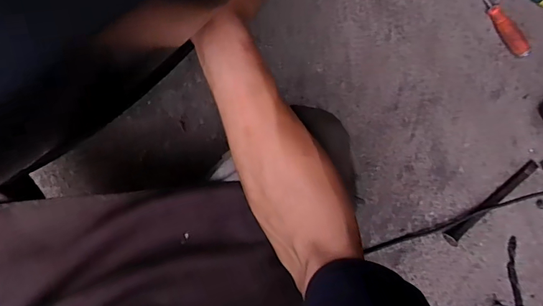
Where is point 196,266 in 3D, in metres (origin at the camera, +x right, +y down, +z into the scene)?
(-0.075, 0.112, 0.428)

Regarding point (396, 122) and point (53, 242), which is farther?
point (396, 122)

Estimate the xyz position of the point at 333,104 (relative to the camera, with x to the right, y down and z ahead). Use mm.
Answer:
(119, -94, 836)

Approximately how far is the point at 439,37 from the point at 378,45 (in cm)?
11.8

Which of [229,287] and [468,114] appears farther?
[468,114]

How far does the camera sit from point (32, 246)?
474 mm

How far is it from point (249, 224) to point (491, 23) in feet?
2.309

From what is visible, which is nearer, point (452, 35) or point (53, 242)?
point (53, 242)

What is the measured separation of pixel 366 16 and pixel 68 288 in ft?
2.273

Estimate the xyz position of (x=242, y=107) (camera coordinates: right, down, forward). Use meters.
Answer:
(-0.027, -0.042, 0.406)

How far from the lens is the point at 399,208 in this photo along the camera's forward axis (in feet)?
2.844

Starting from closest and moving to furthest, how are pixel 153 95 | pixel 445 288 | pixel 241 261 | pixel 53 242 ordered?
pixel 241 261 < pixel 53 242 < pixel 153 95 < pixel 445 288

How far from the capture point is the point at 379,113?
86.1 centimetres

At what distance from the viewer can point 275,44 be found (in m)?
0.817

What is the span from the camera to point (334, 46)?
0.840 meters

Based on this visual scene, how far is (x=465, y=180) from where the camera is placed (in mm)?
872

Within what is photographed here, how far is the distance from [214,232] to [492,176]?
65.5 centimetres

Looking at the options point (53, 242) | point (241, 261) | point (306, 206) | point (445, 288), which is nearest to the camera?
point (306, 206)

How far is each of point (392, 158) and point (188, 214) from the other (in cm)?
52.3

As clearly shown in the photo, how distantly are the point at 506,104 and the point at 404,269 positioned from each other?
0.387 meters

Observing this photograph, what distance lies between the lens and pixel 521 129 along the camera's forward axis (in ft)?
2.890

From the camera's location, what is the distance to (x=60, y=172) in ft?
2.565

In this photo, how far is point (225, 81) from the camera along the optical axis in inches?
16.22
